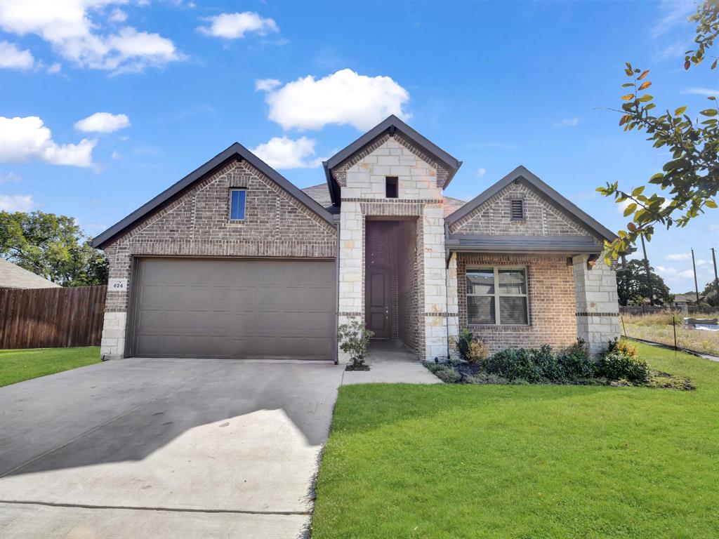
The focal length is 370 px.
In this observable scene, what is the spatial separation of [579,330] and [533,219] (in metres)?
3.33

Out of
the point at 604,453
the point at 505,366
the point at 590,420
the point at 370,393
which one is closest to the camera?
the point at 604,453

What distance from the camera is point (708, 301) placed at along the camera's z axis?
146ft

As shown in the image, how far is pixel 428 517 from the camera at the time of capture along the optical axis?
2740 millimetres

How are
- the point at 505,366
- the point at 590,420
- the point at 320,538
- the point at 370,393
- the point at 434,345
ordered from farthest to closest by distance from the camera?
the point at 434,345, the point at 505,366, the point at 370,393, the point at 590,420, the point at 320,538

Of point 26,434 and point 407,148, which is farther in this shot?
point 407,148

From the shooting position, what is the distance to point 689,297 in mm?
62688

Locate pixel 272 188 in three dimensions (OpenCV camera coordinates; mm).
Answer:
(-2388, -2233, 10125)

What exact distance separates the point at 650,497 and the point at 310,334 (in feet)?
25.3

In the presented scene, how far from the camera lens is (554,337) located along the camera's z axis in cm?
1048

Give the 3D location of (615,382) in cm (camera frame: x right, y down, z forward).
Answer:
(518, 230, 744)

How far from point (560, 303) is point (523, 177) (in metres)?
3.77

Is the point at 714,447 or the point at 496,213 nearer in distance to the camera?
the point at 714,447

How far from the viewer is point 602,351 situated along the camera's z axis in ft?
31.7

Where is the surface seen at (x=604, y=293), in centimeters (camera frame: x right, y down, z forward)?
(663, 64, 993)

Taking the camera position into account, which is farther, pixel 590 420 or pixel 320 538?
pixel 590 420

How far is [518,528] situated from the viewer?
8.59ft

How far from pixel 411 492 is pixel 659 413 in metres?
4.53

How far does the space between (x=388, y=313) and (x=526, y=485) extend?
1139 centimetres

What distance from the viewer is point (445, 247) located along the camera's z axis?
32.2 feet

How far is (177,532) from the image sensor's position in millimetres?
2670

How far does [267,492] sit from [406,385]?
3.87m

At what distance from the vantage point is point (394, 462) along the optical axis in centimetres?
362
